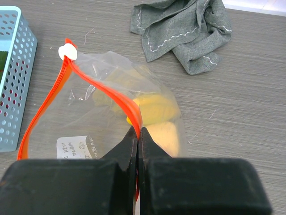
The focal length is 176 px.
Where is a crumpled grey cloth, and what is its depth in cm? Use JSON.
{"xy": [187, 31], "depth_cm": 40.8}
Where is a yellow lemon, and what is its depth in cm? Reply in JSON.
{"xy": [154, 111], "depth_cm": 32.4}
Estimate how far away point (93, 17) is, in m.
0.455
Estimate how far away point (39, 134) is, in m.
0.357
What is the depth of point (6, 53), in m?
0.330
